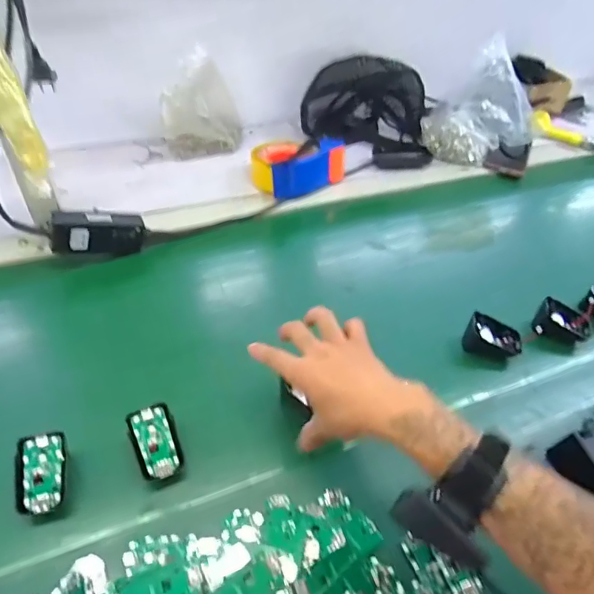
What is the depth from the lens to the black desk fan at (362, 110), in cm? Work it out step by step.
Opposite edges: (300, 110), (427, 110)
Physical span parallel to the image plane: about 24.0 cm
Span in the image = 427 - 300 = 127 px
Focal length: about 480 px
Depth = focal length * physical span / span in the image = 480 * 24.0 / 127 = 90.7 cm
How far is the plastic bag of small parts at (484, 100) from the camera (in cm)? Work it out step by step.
Opposite edges: (421, 138), (525, 91)
Physical span parallel to the image plane: about 20.5 cm
Span in the image = sqrt((525 - 421)^2 + (138 - 91)^2) = 114 px
Depth = focal length * physical span / span in the image = 480 * 20.5 / 114 = 86.3 cm
